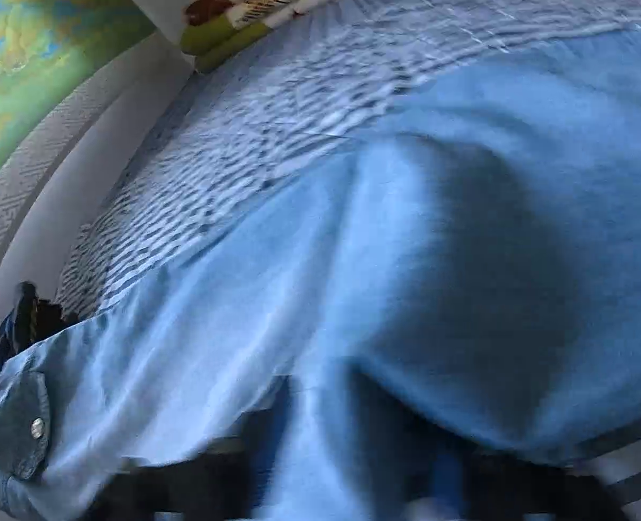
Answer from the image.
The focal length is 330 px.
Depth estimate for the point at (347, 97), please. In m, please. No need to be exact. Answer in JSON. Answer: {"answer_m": 0.29}
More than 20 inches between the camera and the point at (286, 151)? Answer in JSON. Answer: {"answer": false}
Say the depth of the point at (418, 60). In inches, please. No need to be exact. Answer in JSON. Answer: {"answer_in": 11}
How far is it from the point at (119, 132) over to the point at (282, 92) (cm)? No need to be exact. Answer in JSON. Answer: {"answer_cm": 86}
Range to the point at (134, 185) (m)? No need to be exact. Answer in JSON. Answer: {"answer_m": 0.66}
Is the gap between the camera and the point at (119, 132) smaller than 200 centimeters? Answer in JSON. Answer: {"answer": true}
